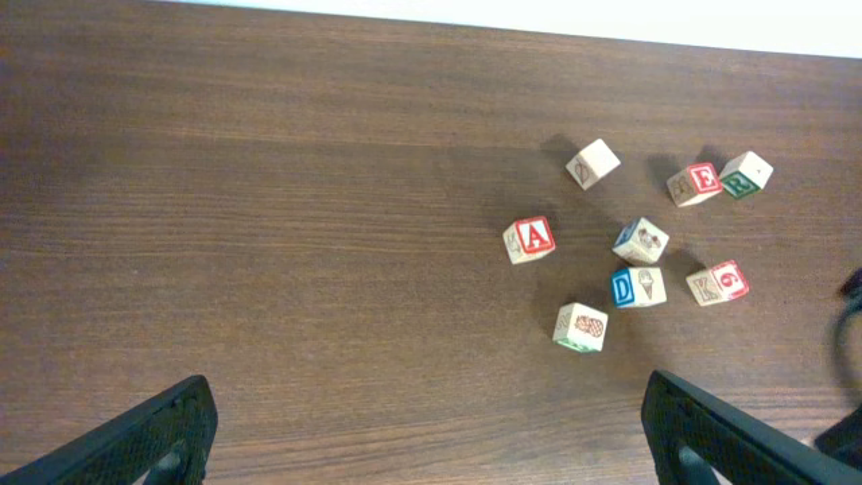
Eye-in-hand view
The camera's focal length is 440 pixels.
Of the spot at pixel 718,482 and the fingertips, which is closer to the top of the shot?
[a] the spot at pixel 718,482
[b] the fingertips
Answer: [b]
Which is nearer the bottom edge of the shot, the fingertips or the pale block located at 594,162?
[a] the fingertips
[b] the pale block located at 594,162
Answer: [a]
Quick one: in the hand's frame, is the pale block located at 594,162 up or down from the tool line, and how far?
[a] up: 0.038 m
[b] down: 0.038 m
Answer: [b]
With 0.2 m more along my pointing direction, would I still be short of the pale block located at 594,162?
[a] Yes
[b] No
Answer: [a]
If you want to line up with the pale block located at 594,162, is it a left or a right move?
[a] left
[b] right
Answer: [b]
